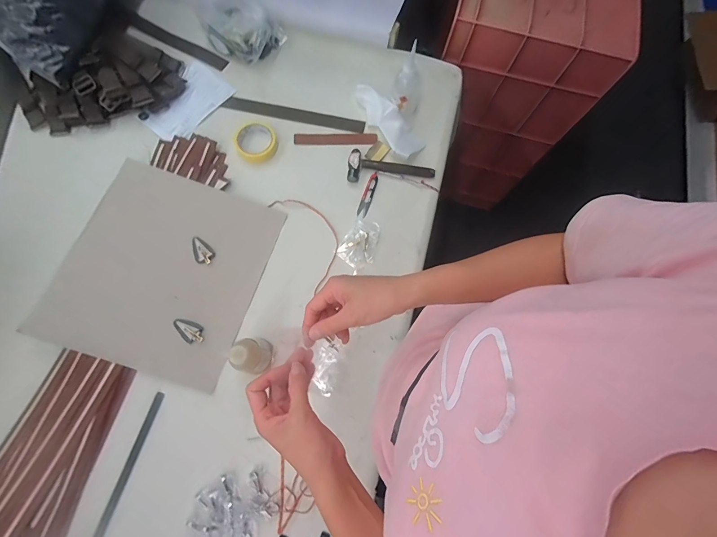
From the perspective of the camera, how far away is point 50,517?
0.568 m

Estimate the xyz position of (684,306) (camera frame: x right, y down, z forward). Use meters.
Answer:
(0.172, 0.020, 0.173)

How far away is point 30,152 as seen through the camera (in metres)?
0.766

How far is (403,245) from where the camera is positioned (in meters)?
0.707

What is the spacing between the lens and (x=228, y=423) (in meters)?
0.609

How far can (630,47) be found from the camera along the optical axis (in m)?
0.791

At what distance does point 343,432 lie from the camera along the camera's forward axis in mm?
601

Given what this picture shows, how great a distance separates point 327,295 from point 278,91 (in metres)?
0.664

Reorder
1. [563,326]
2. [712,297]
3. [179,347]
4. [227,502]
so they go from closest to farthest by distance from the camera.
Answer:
[712,297] → [563,326] → [227,502] → [179,347]

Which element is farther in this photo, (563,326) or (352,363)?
(352,363)

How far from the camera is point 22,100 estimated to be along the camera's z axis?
791mm

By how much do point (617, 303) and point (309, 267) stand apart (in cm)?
57.7

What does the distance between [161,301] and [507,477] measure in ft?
2.184

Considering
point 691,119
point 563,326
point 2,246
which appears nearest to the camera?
point 563,326

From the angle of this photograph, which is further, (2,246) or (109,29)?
(109,29)

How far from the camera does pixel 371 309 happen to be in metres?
0.369

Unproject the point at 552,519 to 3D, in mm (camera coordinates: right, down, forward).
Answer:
(104, 135, 176)

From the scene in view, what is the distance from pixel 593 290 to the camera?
8.64 inches

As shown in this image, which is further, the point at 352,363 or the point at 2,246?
the point at 2,246

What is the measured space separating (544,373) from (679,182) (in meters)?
2.187

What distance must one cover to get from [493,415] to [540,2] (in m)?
1.039

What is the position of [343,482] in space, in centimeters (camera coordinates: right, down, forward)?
(-1.6, 22.3, 34.2)

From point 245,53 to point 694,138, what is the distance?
2084 millimetres
